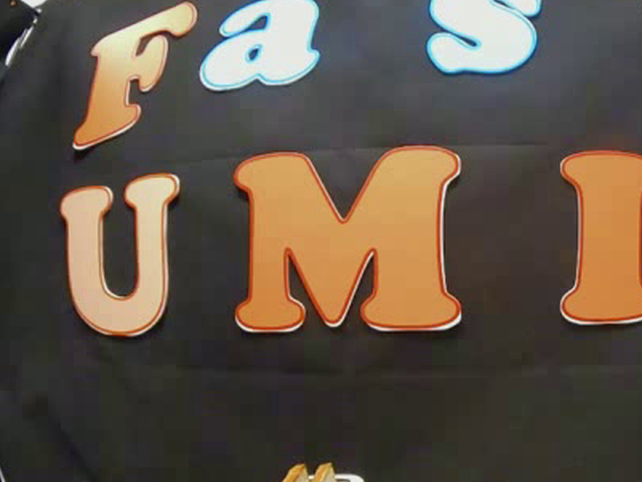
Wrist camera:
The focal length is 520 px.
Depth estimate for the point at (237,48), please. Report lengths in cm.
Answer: approx. 93.4 centimetres
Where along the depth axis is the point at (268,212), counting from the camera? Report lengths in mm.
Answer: approx. 836 millimetres
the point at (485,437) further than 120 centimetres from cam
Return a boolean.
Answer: false
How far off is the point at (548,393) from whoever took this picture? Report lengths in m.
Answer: approx. 0.667 metres
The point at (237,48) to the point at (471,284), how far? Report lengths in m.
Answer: approx. 0.661 metres
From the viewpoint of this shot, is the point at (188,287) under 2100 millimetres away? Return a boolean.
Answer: true
